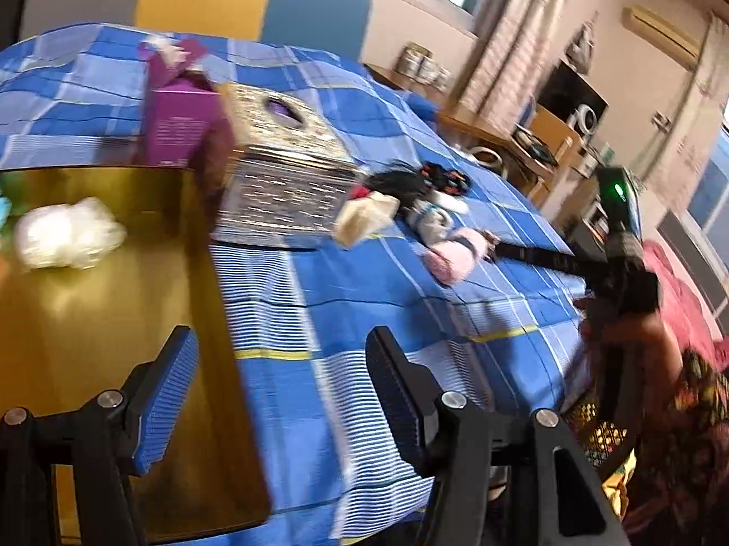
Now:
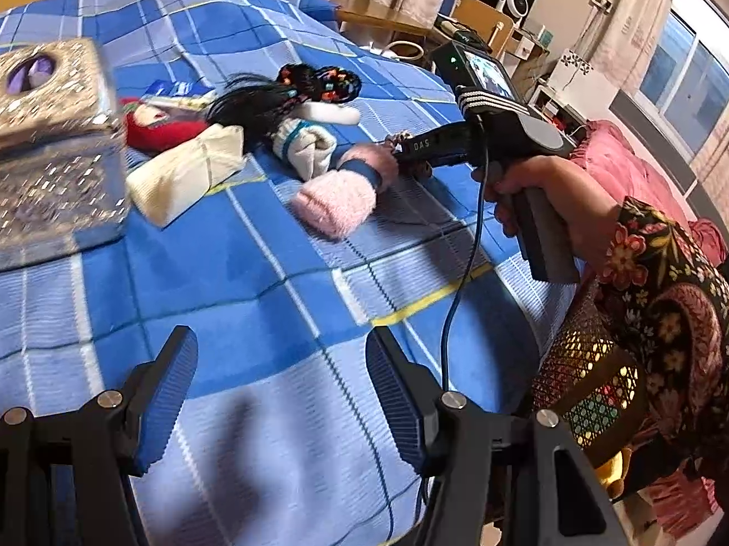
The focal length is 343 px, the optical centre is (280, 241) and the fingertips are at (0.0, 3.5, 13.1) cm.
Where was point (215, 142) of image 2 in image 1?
[381, 203]
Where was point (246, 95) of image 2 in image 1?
[401, 177]
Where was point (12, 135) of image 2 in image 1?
[302, 155]
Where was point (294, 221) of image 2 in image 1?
[424, 267]
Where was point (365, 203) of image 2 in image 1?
[468, 267]
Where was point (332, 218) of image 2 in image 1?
[450, 270]
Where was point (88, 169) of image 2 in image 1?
[333, 196]
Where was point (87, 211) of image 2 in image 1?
[315, 222]
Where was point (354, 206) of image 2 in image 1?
[463, 266]
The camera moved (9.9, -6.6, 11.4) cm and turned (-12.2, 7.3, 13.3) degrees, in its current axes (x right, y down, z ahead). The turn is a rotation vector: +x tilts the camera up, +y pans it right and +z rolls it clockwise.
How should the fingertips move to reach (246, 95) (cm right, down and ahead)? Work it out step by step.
Match in image 1: (401, 177)
Lens distortion: too large to triangulate
Estimated depth ≈ 30.1 cm
Right of the camera ≈ -3.2 cm
Down from the camera ≈ -13.7 cm
From the fingertips = (right, down, depth) − fingertips = (-3.2, -13.7, 30.1) − (0.0, 3.5, 13.1) = (-3.2, -17.2, 17.0) cm
If I closed now, would that point be between the fingertips? no
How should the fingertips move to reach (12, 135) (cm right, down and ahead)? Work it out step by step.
Match in image 1: (302, 155)
Lens distortion: too large to triangulate
Estimated depth ≈ 13.0 cm
Right of the camera ≈ -13.8 cm
Down from the camera ≈ -5.4 cm
From the fingertips = (right, down, depth) − fingertips = (-13.8, -5.4, 13.0) − (0.0, 3.5, 13.1) = (-13.8, -8.9, -0.1) cm
If I closed now, would that point be between the fingertips? no
